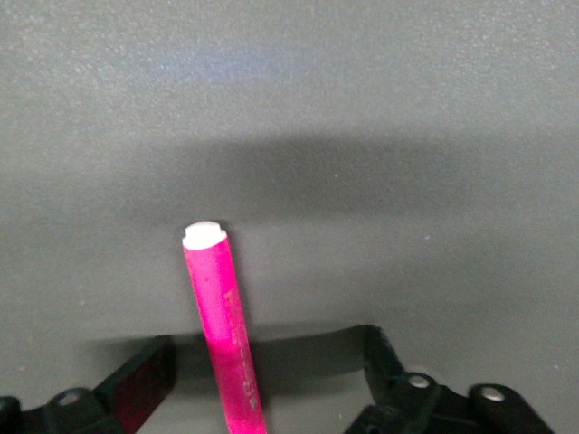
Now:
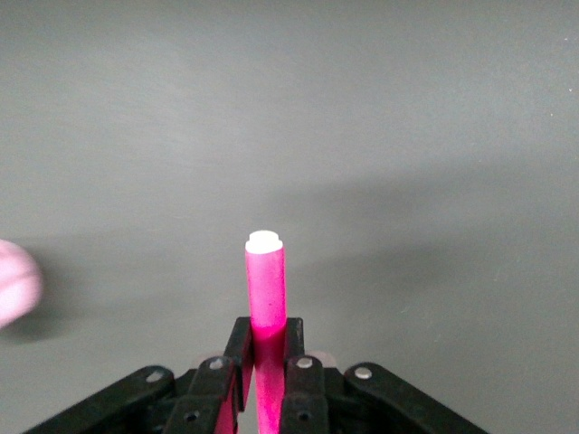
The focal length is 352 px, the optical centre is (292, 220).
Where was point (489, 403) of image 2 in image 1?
out of view
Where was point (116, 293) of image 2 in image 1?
out of view
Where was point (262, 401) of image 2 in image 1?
moved
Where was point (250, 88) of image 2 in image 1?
out of view
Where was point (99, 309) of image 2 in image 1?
out of view
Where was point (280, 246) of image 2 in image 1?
moved
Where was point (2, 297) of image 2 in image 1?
out of view
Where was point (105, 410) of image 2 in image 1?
on the gripper
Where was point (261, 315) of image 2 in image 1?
moved
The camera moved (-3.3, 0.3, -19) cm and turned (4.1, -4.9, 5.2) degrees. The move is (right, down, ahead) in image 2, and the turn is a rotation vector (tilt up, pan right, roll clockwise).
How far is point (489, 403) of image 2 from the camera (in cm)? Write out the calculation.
Match in image 1: out of view, so can't triangulate
Estimated depth ≈ 35.3 cm
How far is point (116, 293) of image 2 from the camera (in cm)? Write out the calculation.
Match in image 1: out of view, so can't triangulate
Estimated depth ≈ 32.3 cm
